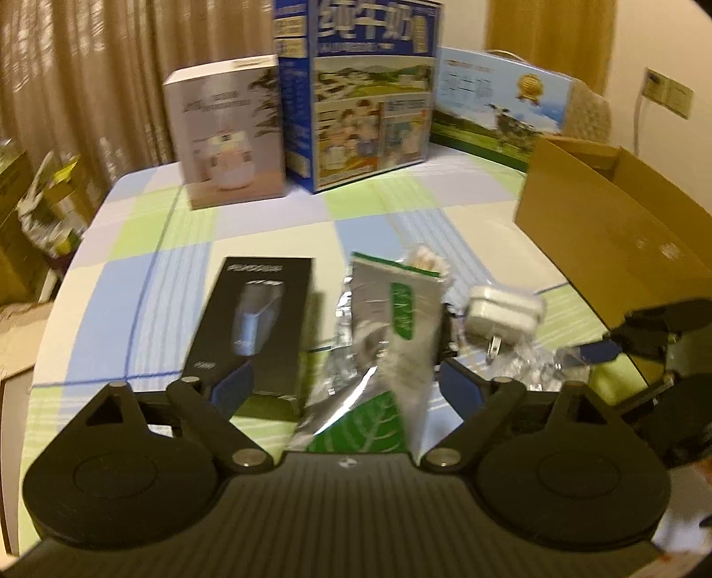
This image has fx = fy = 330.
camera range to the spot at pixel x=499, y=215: 16 in
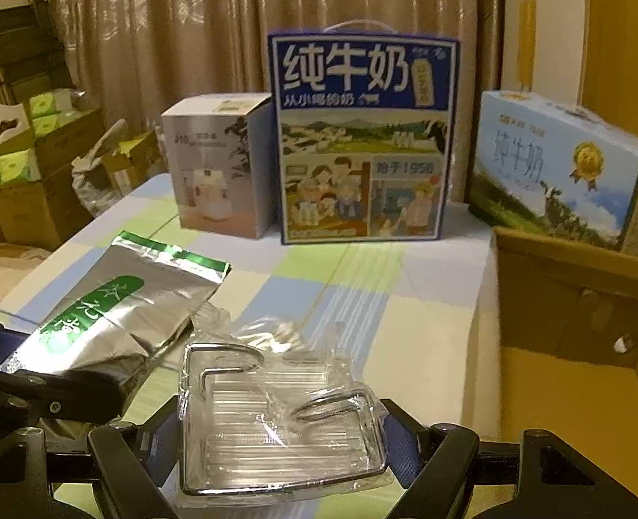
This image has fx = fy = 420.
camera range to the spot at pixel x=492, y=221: 24 in
